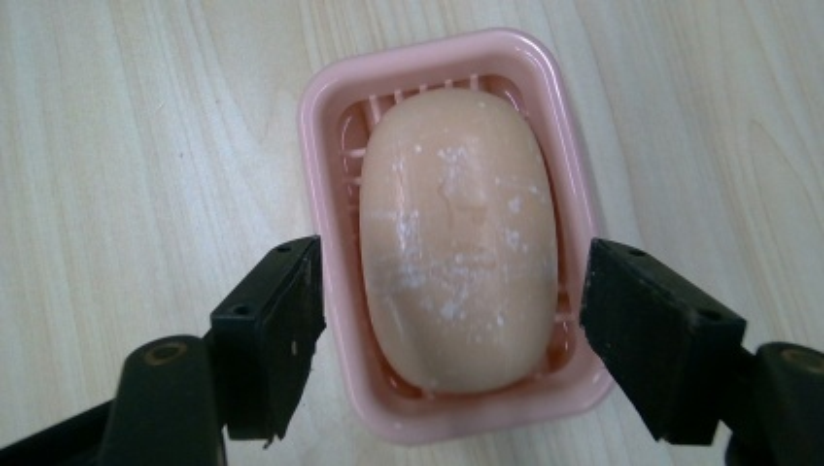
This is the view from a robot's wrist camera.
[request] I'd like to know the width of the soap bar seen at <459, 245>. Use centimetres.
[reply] 5.7 centimetres
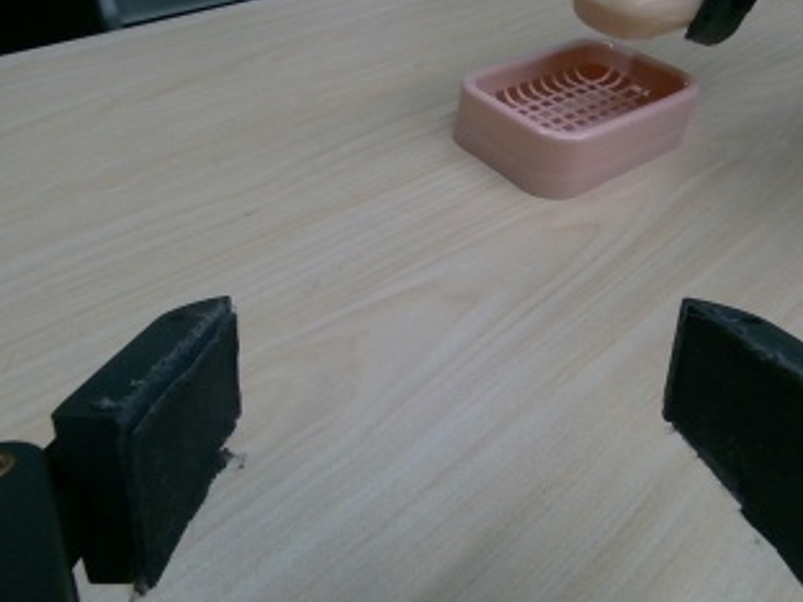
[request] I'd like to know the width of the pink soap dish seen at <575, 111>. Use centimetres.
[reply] 13.1 centimetres
